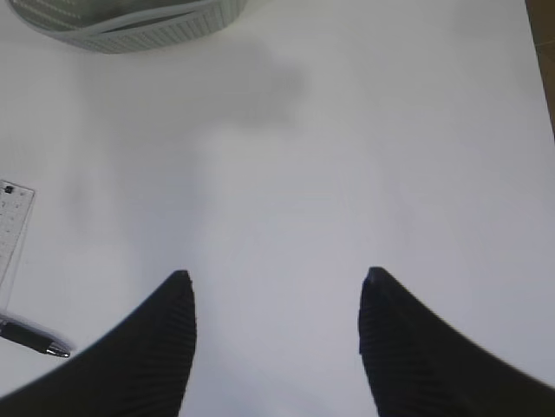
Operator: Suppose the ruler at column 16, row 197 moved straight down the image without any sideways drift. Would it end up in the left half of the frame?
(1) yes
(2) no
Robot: (1)
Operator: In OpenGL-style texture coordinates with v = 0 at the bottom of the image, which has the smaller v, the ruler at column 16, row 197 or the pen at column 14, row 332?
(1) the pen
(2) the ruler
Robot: (1)
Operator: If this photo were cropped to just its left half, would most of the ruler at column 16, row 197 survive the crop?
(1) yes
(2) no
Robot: (1)
